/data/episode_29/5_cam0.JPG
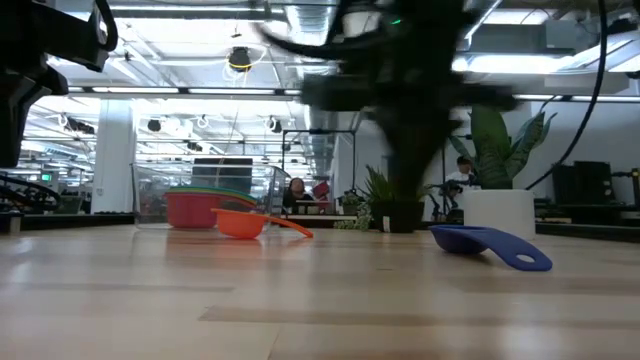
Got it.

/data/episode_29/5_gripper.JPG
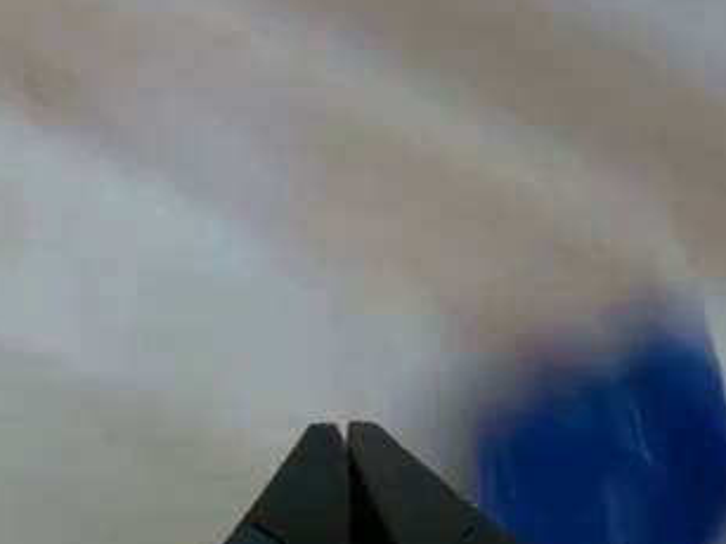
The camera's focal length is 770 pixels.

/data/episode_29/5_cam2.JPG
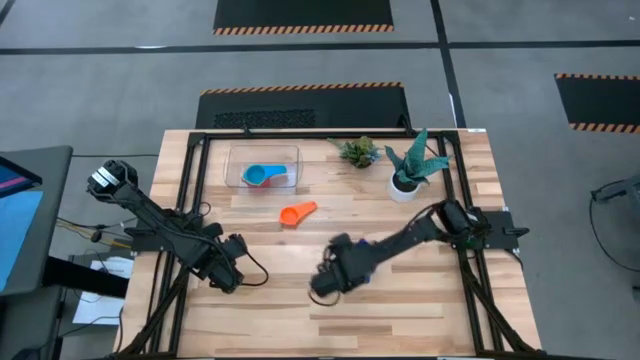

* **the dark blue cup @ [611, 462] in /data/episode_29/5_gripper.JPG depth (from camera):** 16.6 cm
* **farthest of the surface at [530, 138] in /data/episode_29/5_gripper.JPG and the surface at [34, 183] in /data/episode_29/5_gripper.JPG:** the surface at [530, 138] in /data/episode_29/5_gripper.JPG
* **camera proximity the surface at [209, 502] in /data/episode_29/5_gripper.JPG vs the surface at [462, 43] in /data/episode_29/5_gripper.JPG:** the surface at [209, 502] in /data/episode_29/5_gripper.JPG
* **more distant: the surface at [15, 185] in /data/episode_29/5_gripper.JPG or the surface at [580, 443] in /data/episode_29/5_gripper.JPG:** the surface at [580, 443] in /data/episode_29/5_gripper.JPG
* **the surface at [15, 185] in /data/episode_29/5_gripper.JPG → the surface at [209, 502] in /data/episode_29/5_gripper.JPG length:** 7.2 cm
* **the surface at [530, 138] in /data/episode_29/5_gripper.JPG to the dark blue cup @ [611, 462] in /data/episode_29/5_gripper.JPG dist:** 7.0 cm
